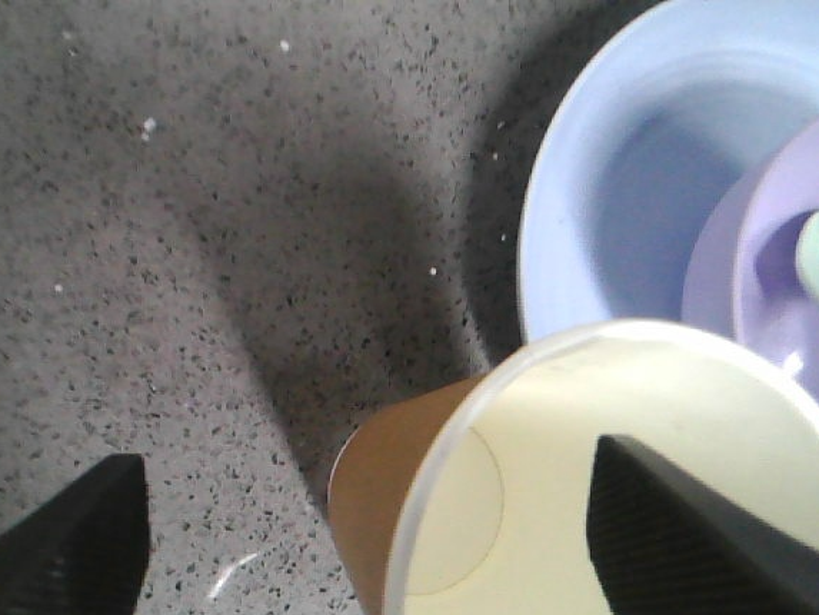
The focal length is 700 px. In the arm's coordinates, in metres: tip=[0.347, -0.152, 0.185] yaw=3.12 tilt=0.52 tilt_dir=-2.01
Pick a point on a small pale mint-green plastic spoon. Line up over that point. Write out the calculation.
Small pale mint-green plastic spoon: pixel (818, 243)
Spot straight below the gripper: (367, 485)
Gap right in the picture ≈ 0.192 m
Gap up in the picture ≈ 0.069 m
Picture right, in the arm's axes = (cos(yaw), sin(yaw)) = (cos(3.12), sin(3.12)) = (-1.000, 0.022)
Picture up, in the arm's axes = (-sin(yaw), cos(yaw)) = (-0.022, -1.000)
Move = gap right × picture right + gap up × picture up = 0.192 × (-1.000, 0.022) + 0.069 × (-0.022, -1.000) = (-0.194, -0.065) m
New position = tip + move = (0.347, -0.152) + (-0.194, -0.065) = (0.153, -0.217) m
Length of the move = √((-0.194)² + (-0.065)²) = 0.205 m
Already lined up (within 0.02 m)? 0.205 ≥ 0.02, so no
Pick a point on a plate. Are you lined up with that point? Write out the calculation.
Plate: pixel (701, 89)
Spot straight below the gripper: (367, 485)
Gap right in the picture ≈ 0.153 m
Gap up in the picture ≈ 0.127 m
Picture right, in the arm's axes = (cos(yaw), sin(yaw)) = (cos(3.12), sin(3.12)) = (-1.000, 0.022)
Picture up, in the arm's axes = (-sin(yaw), cos(yaw)) = (-0.022, -1.000)
Move = gap right × picture right + gap up × picture up = 0.153 × (-1.000, 0.022) + 0.127 × (-0.022, -1.000) = (-0.156, -0.124) m
New position = tip + move = (0.347, -0.152) + (-0.156, -0.124) = (0.191, -0.276) m
Length of the move = √((-0.156)² + (-0.124)²) = 0.199 m
Lined up (within 0.02 m)? 0.199 ≥ 0.02, so no
